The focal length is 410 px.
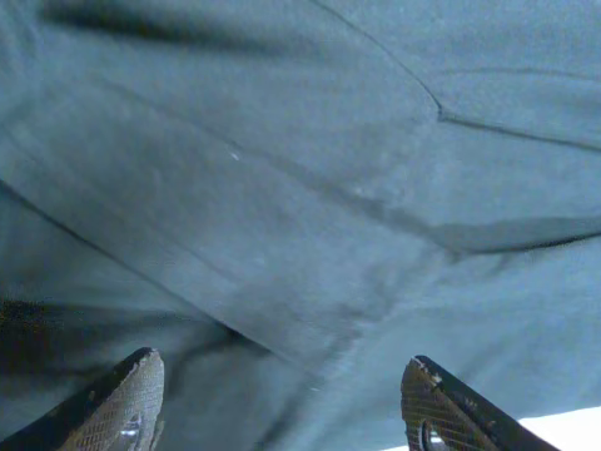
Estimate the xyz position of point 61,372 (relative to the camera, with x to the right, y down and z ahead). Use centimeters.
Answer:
(-9.0, 5.6, 14.9)

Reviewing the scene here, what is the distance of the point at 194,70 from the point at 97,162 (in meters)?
0.05

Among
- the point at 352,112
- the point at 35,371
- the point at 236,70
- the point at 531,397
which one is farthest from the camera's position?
the point at 531,397

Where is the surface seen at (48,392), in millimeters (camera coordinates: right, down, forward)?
(-95, 63, 148)

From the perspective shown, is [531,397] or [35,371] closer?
[35,371]

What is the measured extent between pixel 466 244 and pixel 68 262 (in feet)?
0.63

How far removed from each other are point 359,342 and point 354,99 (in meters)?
0.12

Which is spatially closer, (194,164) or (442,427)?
(442,427)

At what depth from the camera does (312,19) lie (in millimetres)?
187

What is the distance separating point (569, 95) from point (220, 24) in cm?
21.5

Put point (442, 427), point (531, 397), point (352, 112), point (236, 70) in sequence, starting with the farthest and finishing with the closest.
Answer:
1. point (531, 397)
2. point (352, 112)
3. point (236, 70)
4. point (442, 427)

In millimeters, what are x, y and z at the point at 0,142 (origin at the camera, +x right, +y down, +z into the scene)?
(-110, -30, 144)

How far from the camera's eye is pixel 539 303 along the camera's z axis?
244mm

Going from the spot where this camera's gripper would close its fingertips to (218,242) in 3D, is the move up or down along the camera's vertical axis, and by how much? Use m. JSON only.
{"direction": "up", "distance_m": 0.027}

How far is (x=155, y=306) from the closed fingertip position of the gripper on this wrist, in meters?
0.08

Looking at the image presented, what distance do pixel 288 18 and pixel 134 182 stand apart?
0.10 metres

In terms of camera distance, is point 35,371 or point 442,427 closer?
point 442,427

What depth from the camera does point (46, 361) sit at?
0.15 meters

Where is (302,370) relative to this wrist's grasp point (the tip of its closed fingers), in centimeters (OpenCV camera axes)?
(0.5, 3.2, 8.9)

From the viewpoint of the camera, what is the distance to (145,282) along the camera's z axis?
0.521 feet

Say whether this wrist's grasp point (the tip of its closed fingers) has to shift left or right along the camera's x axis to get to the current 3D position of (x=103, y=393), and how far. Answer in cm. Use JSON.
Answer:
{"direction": "left", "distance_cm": 2.9}

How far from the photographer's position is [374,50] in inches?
7.87

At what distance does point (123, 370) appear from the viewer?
3.04 inches

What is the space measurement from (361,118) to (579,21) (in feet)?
0.57

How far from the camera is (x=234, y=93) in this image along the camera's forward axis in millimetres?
174

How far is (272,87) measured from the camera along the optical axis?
0.18 meters

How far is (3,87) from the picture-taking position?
14.4cm
